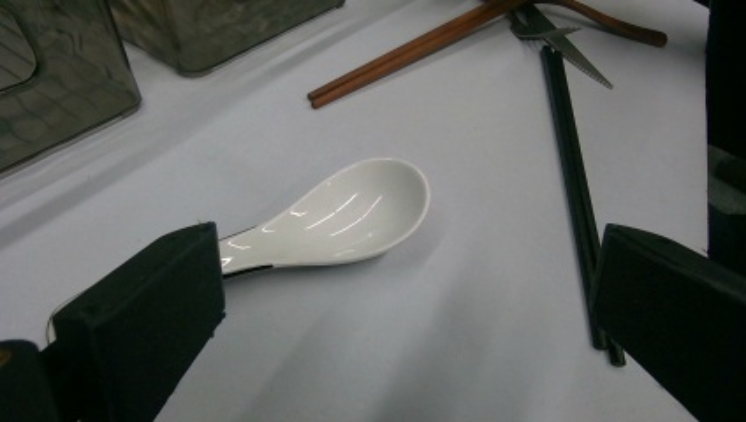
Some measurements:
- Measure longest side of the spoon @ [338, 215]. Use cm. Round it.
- 7 centimetres
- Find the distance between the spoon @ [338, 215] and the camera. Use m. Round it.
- 0.15 metres
